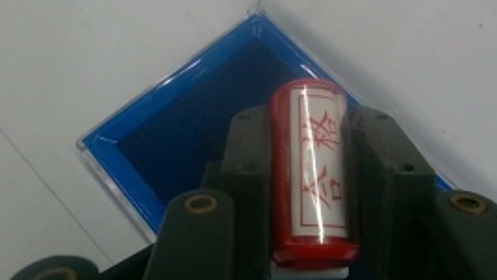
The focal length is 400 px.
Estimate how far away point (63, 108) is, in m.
0.160
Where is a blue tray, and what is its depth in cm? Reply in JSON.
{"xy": [151, 149], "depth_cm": 13.9}
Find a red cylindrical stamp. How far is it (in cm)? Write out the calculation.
Location: (308, 104)
Endpoints: (310, 80), (315, 269)
Apparent size = √((315 - 310)² + (269 - 80)²) = 189 px
Physical size ≈ 4.2 cm
Depth = focal length · physical size / apparent size = 400 · 4.2 / 189 = 8.9 cm
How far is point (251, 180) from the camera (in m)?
0.073
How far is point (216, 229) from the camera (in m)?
0.063
